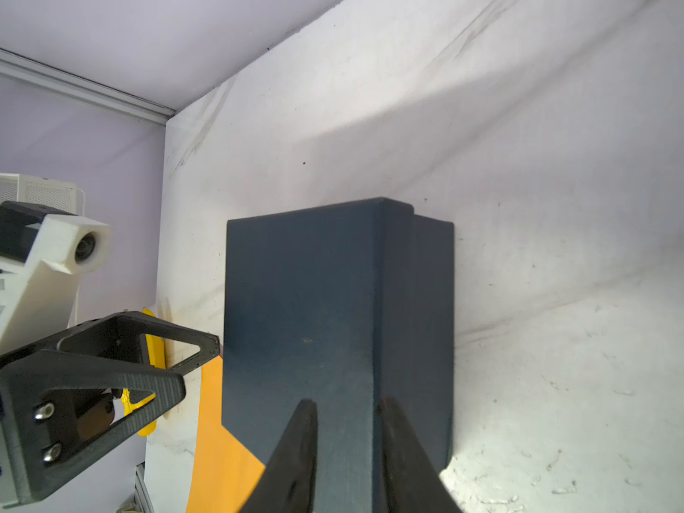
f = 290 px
How far laterally do the gripper fingers have to travel to be aligned with the box located at x=317, y=310 (meters)? Answer in JSON. Positive means right.
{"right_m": -0.011}
Homework: in the wrist camera image, how far above or below the gripper axis is the box located at x=317, y=310 (meters)? Answer in JSON. Use signs: + is down.
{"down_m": -0.005}
In this picture, how far from the camera is the box located at x=317, y=310 (meters)? Answer in JSON.
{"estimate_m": 0.131}
